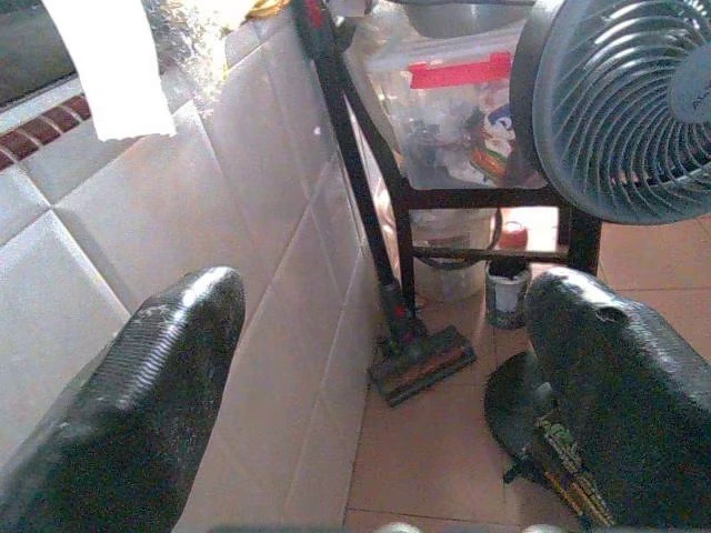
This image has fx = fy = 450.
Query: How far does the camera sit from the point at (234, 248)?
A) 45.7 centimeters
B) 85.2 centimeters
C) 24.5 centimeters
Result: A)
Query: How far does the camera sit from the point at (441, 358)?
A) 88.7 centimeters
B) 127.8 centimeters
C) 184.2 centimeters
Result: A)
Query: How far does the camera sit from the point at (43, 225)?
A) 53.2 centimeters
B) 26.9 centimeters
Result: B)
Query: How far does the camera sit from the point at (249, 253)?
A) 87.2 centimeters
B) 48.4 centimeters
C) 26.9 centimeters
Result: B)
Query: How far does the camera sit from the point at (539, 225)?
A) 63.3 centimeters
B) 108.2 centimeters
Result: B)
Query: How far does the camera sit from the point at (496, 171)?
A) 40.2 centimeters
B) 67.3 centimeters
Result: B)
